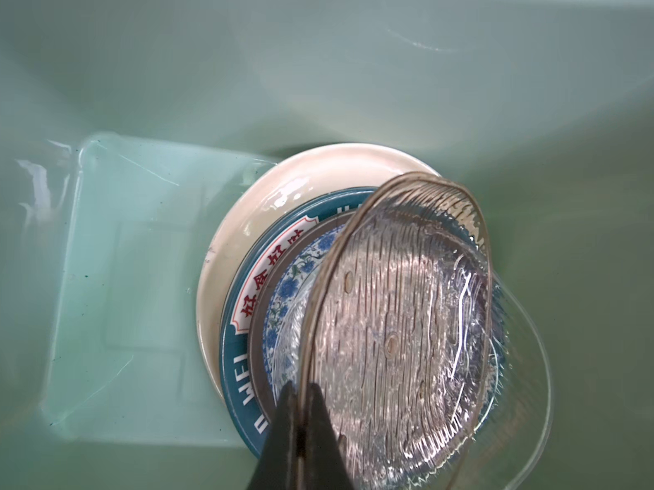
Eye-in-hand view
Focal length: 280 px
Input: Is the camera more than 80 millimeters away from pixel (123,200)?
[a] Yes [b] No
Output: [a] Yes
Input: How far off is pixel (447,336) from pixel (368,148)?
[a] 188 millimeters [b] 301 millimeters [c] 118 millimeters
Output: [c] 118 millimeters
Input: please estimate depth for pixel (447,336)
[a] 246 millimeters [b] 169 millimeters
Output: [b] 169 millimeters
